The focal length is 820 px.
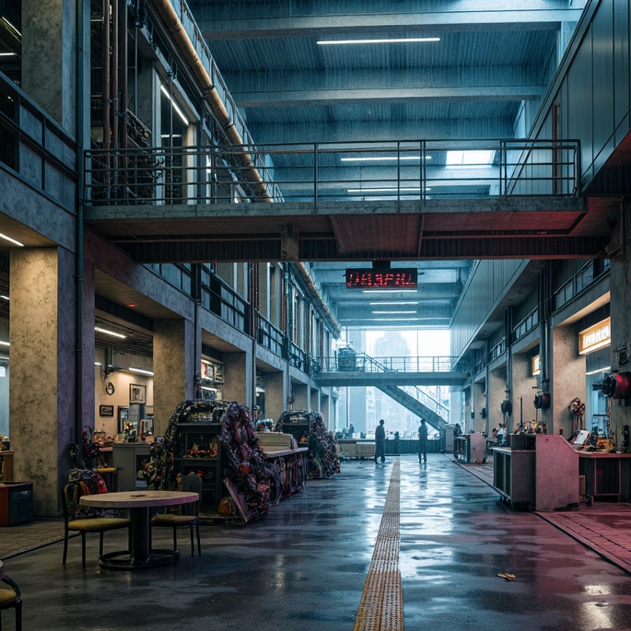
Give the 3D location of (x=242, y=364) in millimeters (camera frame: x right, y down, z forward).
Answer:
(-2254, 1513, 25884)

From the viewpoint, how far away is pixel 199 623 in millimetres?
6056

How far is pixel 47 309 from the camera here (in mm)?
12533

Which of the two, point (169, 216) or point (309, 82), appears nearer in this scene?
point (169, 216)

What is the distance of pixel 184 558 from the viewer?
912 centimetres

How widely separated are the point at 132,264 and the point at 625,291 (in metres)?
9.06

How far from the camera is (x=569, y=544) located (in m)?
9.62

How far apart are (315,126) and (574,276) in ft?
46.3

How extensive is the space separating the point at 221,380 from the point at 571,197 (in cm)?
1490

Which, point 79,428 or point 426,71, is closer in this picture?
point 79,428

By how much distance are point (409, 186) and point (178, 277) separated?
16674mm

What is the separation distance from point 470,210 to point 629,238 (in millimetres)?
2937

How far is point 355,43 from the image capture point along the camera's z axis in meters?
22.8

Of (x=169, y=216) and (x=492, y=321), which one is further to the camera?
(x=492, y=321)

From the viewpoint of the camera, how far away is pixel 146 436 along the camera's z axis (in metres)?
18.7

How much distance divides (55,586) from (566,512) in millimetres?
8352

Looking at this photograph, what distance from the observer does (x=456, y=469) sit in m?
26.6

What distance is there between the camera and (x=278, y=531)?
1144 centimetres

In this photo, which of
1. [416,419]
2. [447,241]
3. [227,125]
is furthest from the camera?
[416,419]

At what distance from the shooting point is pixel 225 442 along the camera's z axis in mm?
12416

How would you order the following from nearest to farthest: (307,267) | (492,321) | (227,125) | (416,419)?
(227,125) → (492,321) → (307,267) → (416,419)

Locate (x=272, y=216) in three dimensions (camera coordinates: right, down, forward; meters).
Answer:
(-0.74, -1.71, 14.09)

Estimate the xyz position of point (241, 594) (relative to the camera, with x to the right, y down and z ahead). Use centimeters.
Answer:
(-61, 235, 706)
